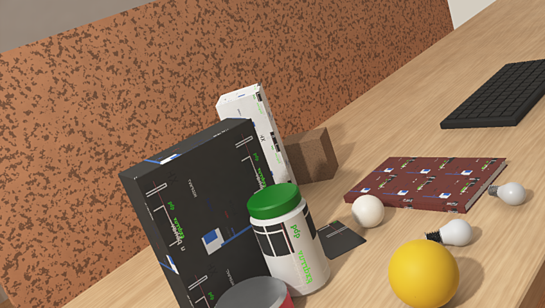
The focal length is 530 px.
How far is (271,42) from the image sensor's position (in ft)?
4.463

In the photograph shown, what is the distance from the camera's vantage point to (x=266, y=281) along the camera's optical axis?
598mm

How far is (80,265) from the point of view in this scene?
1001 millimetres

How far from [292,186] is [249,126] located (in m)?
0.090

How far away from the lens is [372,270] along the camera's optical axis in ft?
2.005

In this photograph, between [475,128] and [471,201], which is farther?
[475,128]

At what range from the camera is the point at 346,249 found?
670mm

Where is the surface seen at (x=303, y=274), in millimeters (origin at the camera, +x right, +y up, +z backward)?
(34, -134, -593)

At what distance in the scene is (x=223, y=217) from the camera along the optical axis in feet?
2.036

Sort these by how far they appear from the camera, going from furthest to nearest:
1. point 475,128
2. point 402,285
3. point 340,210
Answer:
1. point 475,128
2. point 340,210
3. point 402,285

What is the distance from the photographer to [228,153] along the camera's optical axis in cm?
61.9

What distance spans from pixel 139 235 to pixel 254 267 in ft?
1.655

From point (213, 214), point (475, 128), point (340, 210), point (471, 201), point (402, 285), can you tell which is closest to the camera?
point (402, 285)

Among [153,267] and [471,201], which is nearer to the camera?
[471,201]

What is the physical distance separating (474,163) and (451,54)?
28.45 inches

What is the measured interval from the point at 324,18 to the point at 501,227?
1.025 metres

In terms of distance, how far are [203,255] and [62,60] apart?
56.3 centimetres

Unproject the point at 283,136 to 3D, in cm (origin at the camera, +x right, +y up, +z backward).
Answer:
(2.7, 4.6, -138.6)

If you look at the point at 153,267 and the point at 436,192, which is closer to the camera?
the point at 436,192

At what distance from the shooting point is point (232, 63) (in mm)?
1269

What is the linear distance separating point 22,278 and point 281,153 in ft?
1.665

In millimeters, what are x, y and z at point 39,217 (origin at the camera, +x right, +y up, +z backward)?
(-414, -112, -949)

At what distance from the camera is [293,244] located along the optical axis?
1.907 feet
